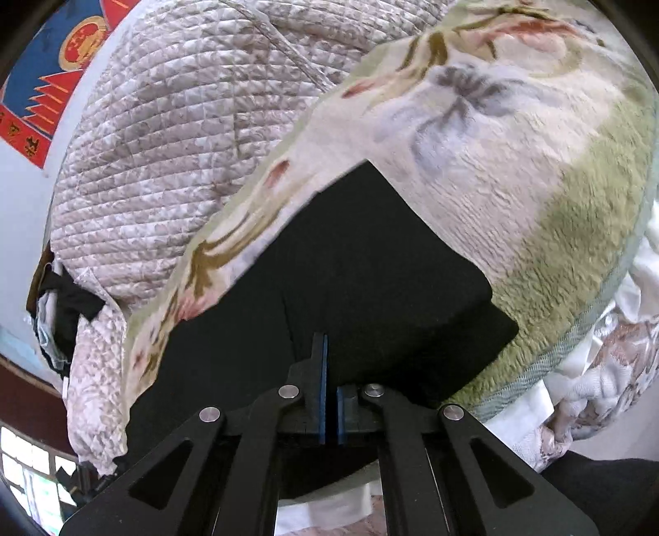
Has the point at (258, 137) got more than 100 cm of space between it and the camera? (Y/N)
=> N
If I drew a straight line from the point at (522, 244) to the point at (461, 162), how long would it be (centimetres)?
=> Approximately 7.1 cm
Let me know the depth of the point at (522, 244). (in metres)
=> Approximately 0.103 m
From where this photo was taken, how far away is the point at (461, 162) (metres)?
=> Approximately 0.141 m
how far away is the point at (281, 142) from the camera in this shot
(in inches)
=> Approximately 15.8 in
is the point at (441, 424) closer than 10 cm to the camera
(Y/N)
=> Y
